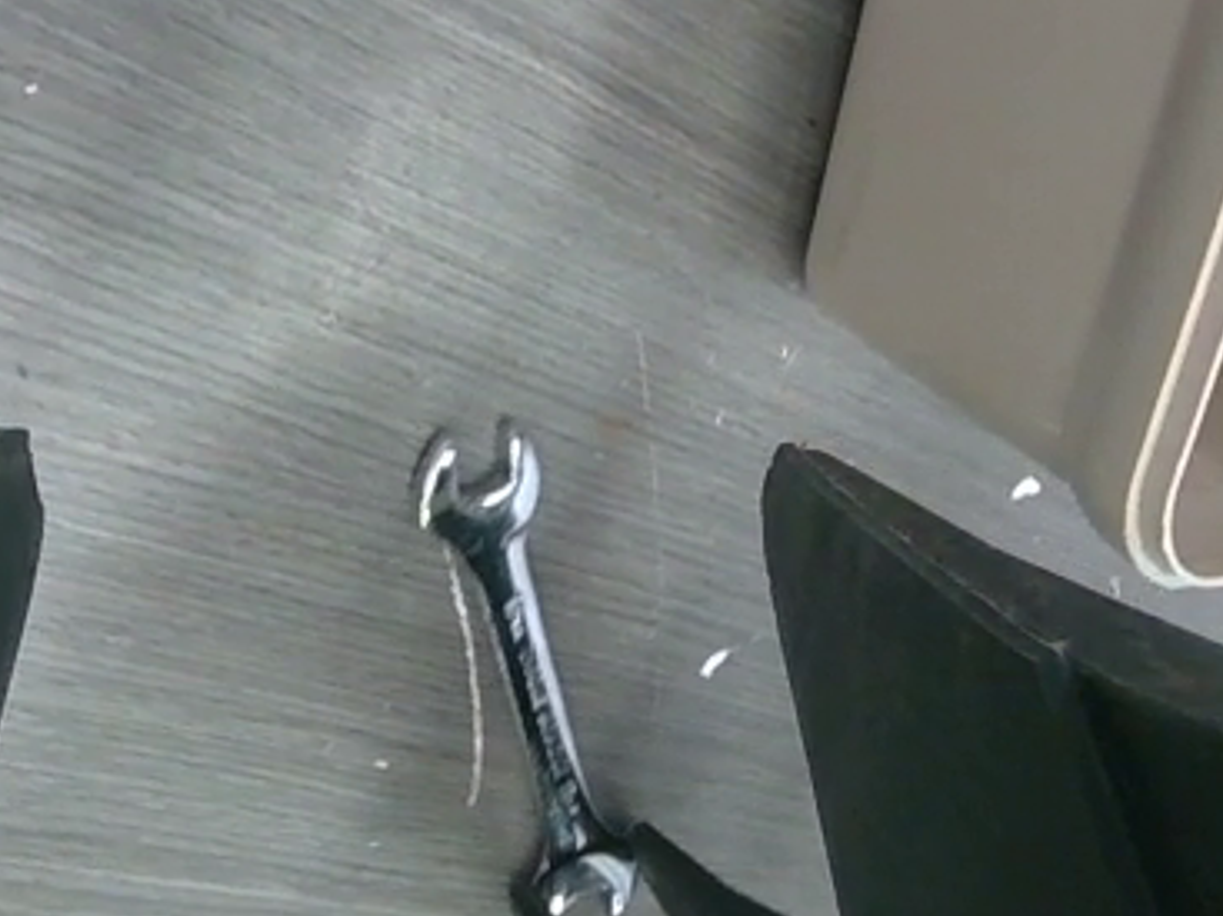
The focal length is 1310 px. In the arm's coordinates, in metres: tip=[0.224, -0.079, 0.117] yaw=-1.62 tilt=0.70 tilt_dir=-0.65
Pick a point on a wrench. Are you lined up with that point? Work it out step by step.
Wrench: at (478, 517)
Where the gripper would land if lowered straight down: (156, 237)
Offset right in the image ≈ 0.069 m
Offset up in the image ≈ -0.072 m
Image right, in the arm's axes = (cos(yaw), sin(yaw)) = (cos(-1.62), sin(-1.62)) = (-0.049, -0.999)
Image up, in the arm's axes = (-sin(yaw), cos(yaw)) = (0.999, -0.049)
Move = offset right × image right + offset up × image up = 0.069 × (-0.049, -0.999) + (-0.072) × (0.999, -0.049) = (-0.075, -0.065) m
New position = tip + move = (0.224, -0.079) + (-0.075, -0.065) = (0.149, -0.144) m
Length of the move = √((-0.075)² + (-0.065)²) = 0.099 m
Lined up (within 0.02 m)? 0.099 ≥ 0.02, so no
